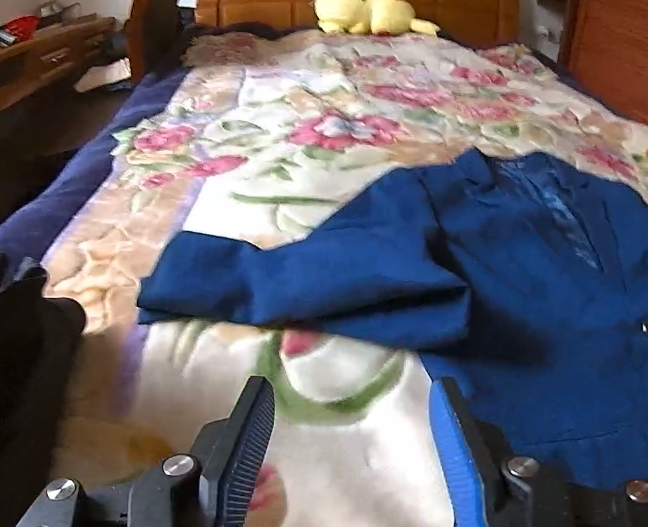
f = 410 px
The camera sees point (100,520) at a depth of 61 millimetres.
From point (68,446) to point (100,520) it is 202 millimetres.
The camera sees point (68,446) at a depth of 210 millimetres.
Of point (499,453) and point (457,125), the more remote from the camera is point (457,125).
